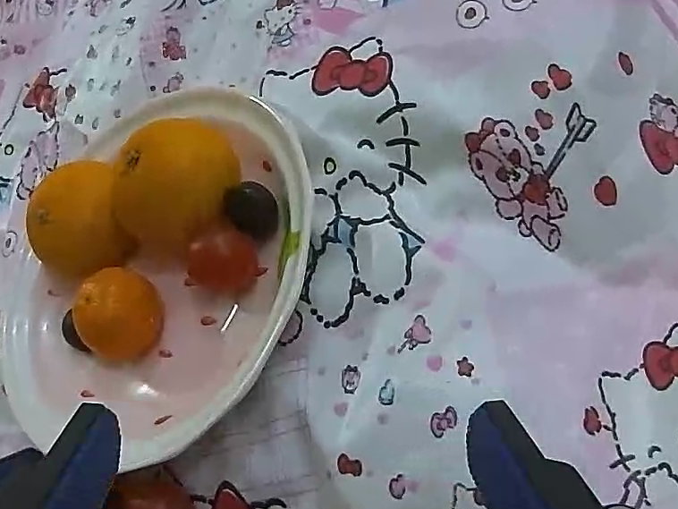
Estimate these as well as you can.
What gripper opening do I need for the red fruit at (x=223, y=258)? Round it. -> approximately 3 centimetres
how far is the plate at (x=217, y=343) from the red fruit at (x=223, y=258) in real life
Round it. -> approximately 4 centimetres
